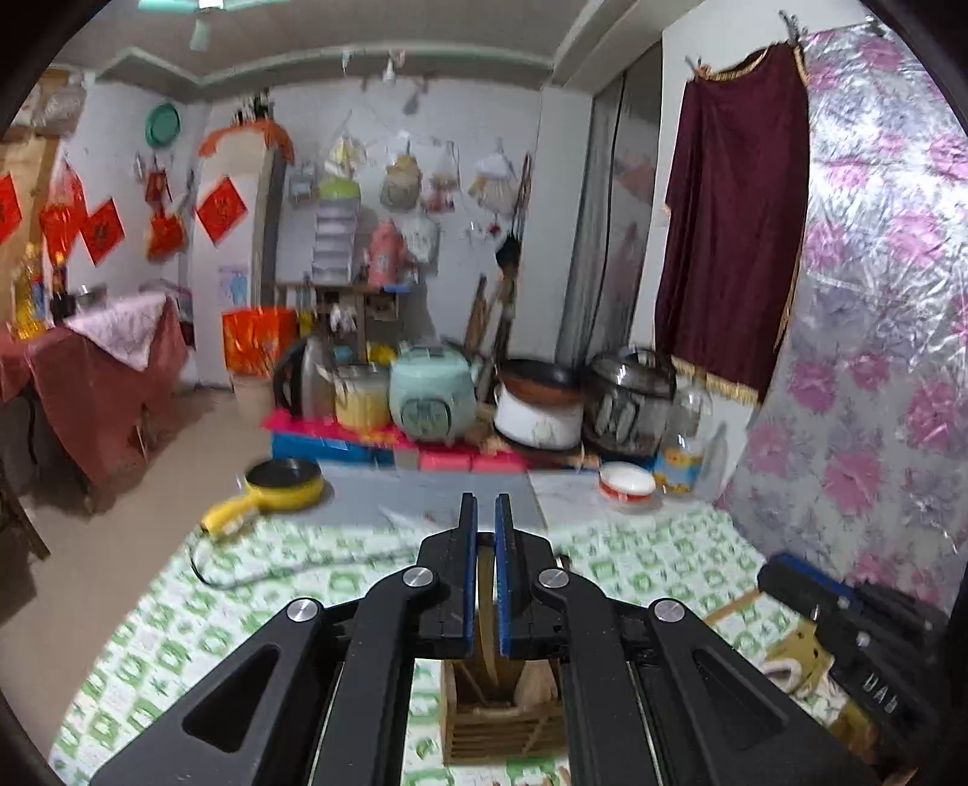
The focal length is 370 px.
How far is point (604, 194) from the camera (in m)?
1.925
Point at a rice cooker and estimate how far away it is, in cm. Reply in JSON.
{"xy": [431, 389], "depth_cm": 81.6}
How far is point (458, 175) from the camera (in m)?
1.973
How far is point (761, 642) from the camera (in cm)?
33.0
